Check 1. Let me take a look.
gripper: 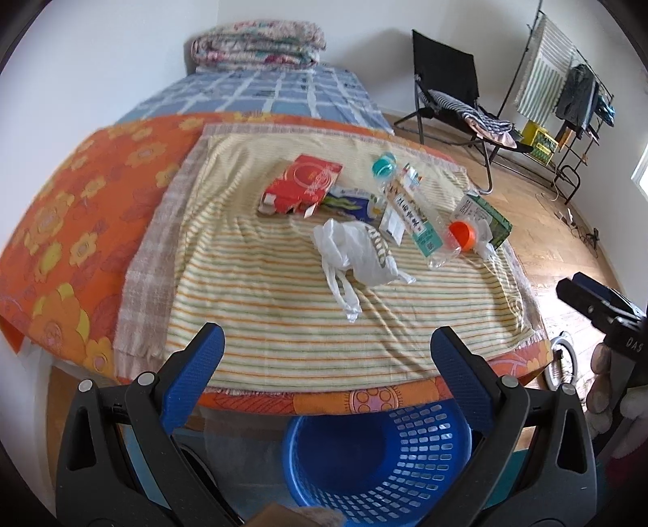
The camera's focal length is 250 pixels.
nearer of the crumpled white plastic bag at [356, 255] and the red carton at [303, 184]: the crumpled white plastic bag
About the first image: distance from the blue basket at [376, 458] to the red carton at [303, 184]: 21.3 in
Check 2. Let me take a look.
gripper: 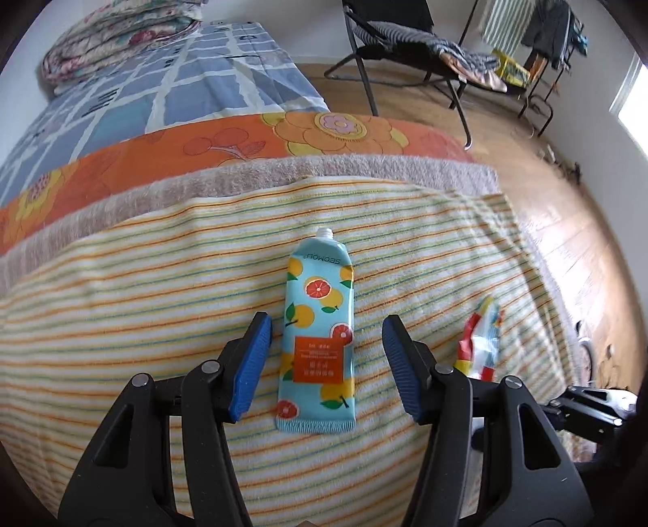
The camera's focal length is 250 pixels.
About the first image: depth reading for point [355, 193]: 14.1 in
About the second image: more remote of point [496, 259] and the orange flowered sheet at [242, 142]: the orange flowered sheet at [242, 142]
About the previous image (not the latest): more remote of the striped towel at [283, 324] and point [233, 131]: point [233, 131]
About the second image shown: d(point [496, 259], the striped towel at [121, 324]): 10.7 in
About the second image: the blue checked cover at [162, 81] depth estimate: 12.8 in
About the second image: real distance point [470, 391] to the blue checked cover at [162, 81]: 23.7 in
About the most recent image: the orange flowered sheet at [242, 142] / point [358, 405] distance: 9.0 in
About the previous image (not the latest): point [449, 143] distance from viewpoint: 63.2 in
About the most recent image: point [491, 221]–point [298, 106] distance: 10.3 in
